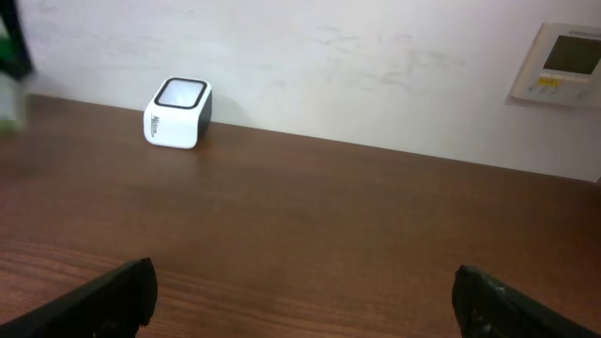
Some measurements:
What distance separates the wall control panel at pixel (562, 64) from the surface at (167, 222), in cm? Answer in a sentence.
Between the wall control panel at pixel (562, 64) and the surface at (167, 222), the distance is 66.2 cm.
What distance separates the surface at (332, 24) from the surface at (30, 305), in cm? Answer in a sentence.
Between the surface at (332, 24) and the surface at (30, 305), the distance is 53.9 cm.
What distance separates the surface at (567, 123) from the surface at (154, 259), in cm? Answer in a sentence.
Between the surface at (567, 123) and the surface at (154, 259), the distance is 72.3 cm.
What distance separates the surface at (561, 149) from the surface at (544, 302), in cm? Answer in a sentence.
Between the surface at (561, 149) and the surface at (544, 302), the distance is 40.9 cm.
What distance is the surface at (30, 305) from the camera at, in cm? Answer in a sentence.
From the lens, the surface at (30, 305) is about 25.3 cm away.
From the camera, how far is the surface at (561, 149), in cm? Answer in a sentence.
The surface at (561, 149) lies at roughly 59.1 cm from the camera.
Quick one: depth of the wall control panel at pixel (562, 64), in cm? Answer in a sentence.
In camera coordinates, the wall control panel at pixel (562, 64) has a depth of 50.9 cm.
